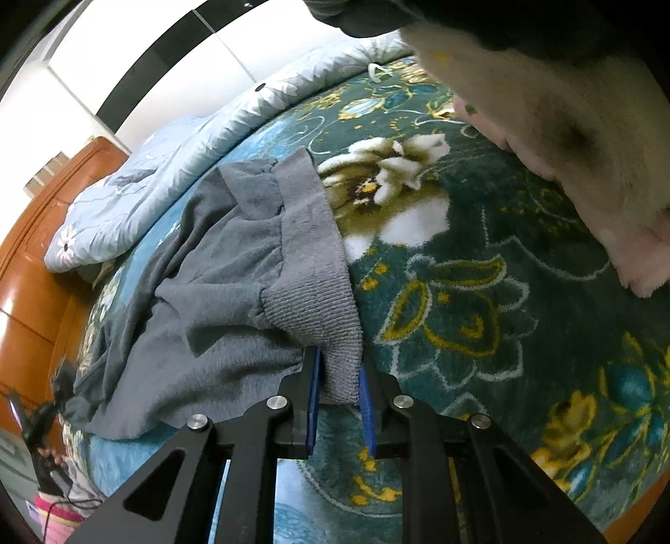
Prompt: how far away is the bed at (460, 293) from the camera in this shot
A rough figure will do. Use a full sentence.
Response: By my estimate, the bed at (460, 293) is 0.11 m from the camera.

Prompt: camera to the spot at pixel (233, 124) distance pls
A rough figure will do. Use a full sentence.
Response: The spot at pixel (233, 124) appears at a camera distance of 0.45 m.

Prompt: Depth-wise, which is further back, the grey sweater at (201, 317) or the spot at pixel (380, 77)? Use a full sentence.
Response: Of the two, the grey sweater at (201, 317) and the spot at pixel (380, 77), the farther is the spot at pixel (380, 77).

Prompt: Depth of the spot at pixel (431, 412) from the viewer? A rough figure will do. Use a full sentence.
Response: From where the picture was taken, the spot at pixel (431, 412) is about 0.07 m away.

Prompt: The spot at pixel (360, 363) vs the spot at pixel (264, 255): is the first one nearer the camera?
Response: yep

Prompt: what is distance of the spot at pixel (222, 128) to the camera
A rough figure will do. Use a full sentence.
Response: The z-distance from the camera to the spot at pixel (222, 128) is 0.46 m.

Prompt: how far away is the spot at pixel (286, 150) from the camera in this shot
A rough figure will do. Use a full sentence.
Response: The estimated depth of the spot at pixel (286, 150) from the camera is 0.32 m.

